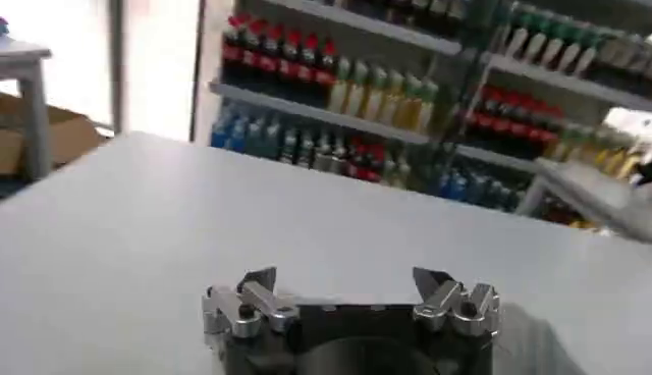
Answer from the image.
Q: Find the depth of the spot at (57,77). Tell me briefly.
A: Depth: 6.1 ft.
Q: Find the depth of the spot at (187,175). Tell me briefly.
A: Depth: 1.6 ft.
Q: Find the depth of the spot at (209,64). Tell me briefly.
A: Depth: 4.0 ft.
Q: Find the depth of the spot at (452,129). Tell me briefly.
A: Depth: 4.2 ft.
